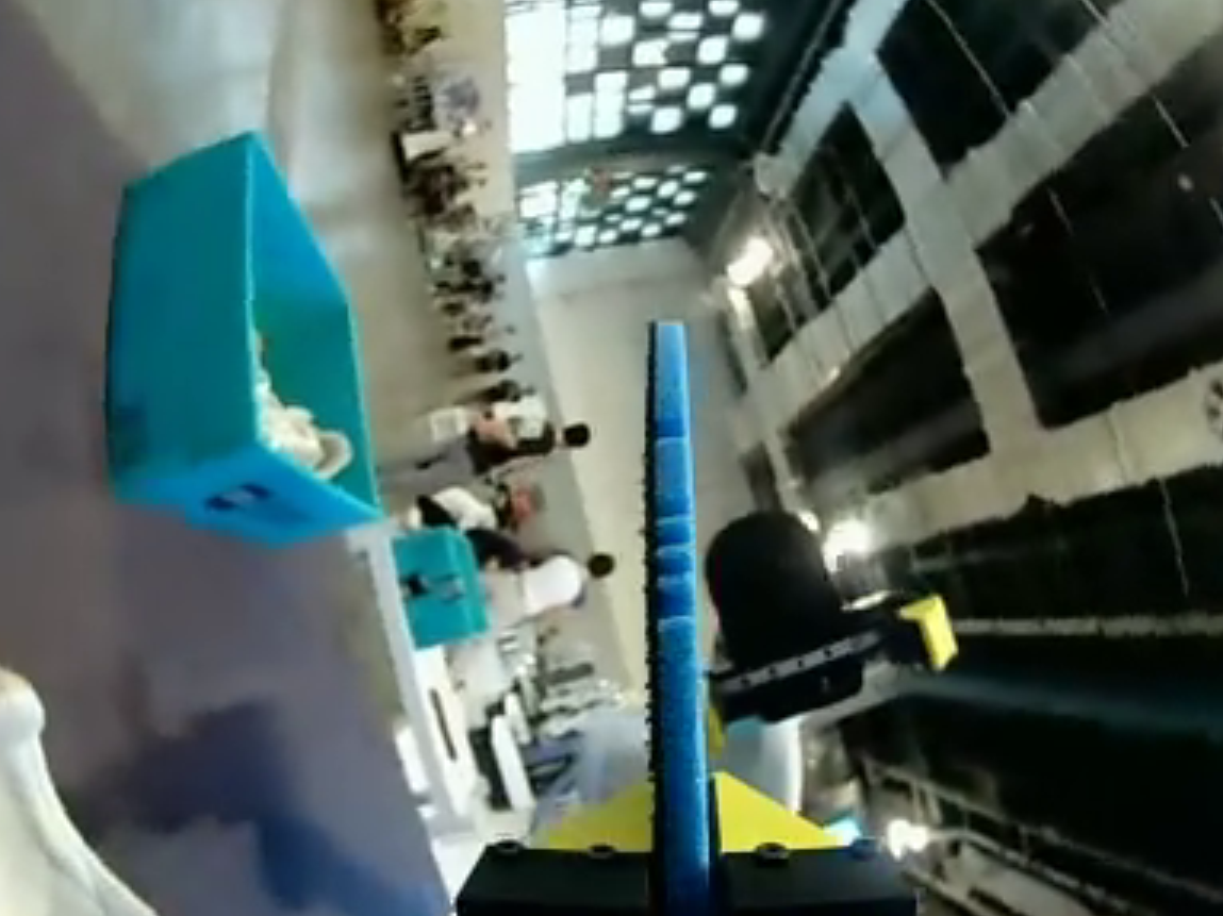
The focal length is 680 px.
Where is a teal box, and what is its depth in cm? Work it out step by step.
Pixel: (451, 614)
Edges: (428, 532), (454, 641)
Size in pixels = √((454 - 428)² + (641 - 532)²) = 112 px
Physical size ≈ 27.5 cm
Distance = focal length × physical size / size in pixels = 680 × 27.5 / 112 = 167.0 cm
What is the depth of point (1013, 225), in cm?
478.5
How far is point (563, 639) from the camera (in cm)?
641.5
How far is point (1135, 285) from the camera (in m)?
3.894
